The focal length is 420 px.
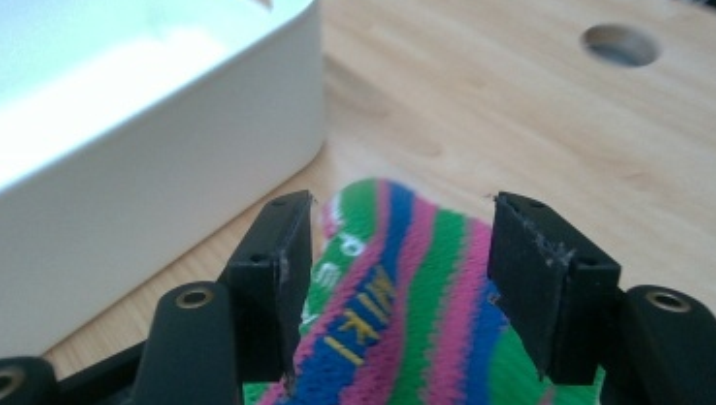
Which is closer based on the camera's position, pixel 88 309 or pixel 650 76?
pixel 88 309

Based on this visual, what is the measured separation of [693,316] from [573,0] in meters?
0.349

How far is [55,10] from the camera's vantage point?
267 mm

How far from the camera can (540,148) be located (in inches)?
9.63

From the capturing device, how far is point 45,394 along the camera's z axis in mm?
54

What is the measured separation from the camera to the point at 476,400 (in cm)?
14.4

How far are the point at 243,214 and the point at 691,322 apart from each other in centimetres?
19.5

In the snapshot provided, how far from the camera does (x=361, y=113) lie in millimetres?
267

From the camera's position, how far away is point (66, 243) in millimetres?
146

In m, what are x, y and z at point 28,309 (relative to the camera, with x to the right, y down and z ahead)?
(-0.120, 0.039, 0.153)

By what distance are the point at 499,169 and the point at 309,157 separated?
0.106 m

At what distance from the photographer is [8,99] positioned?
0.891ft

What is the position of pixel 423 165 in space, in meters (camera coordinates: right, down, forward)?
(0.037, -0.021, 0.239)

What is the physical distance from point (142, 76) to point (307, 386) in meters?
0.256

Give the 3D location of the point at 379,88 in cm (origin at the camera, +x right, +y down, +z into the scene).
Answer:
(1.4, -7.6, 28.1)

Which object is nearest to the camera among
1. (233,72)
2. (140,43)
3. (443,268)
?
(233,72)

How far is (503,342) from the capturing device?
161 millimetres

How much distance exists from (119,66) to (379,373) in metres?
0.283

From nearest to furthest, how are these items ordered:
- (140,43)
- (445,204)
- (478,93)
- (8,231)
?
(8,231) < (445,204) < (478,93) < (140,43)

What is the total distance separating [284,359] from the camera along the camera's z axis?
0.078m

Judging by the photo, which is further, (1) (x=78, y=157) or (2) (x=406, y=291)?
(2) (x=406, y=291)

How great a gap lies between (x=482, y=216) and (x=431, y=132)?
2.54 inches

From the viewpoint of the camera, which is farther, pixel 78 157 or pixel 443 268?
pixel 443 268
